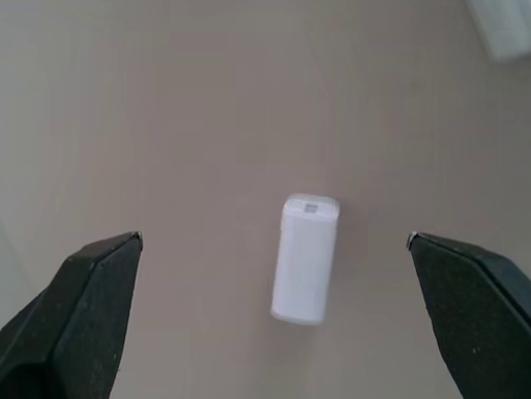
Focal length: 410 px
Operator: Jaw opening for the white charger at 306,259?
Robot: About 0.8 in.
